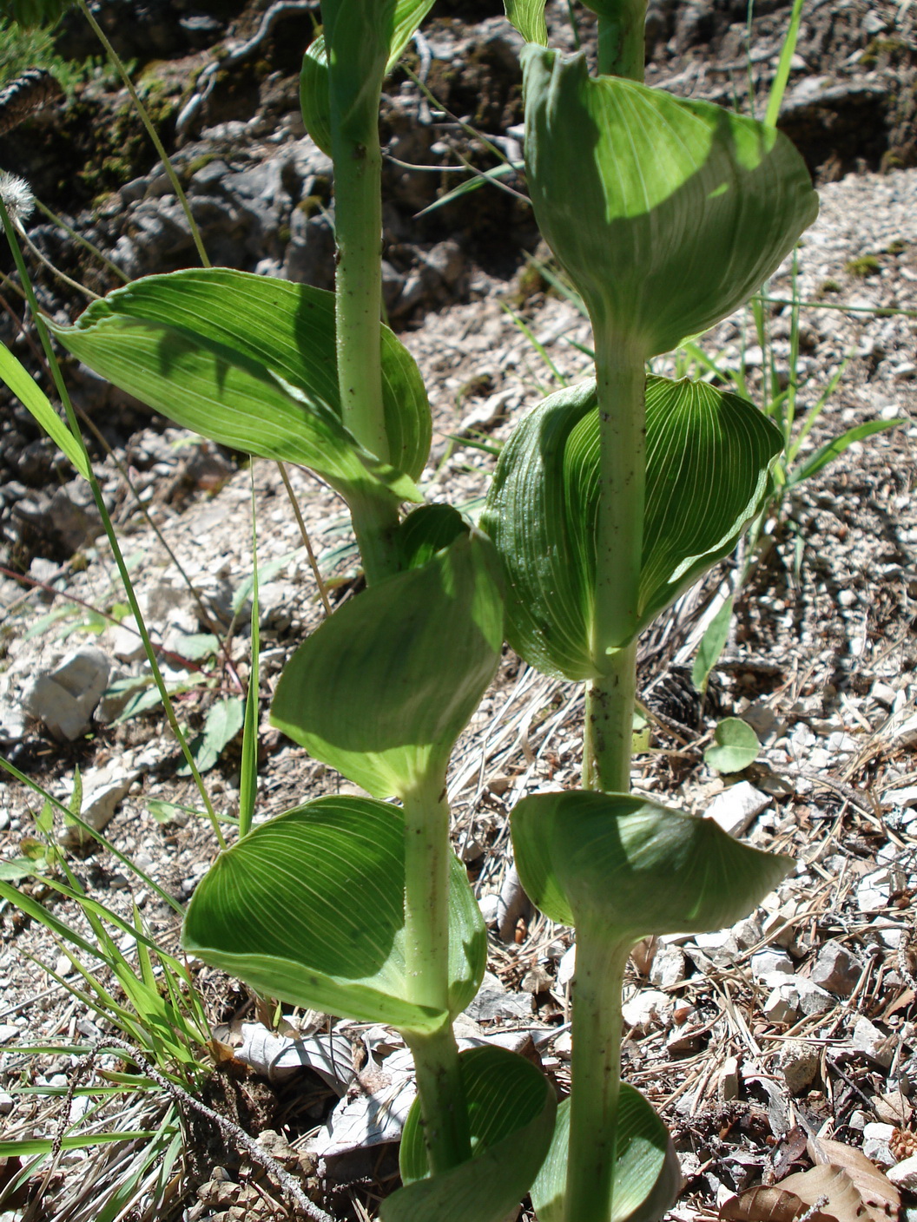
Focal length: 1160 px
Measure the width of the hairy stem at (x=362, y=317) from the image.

~0.7 centimetres.

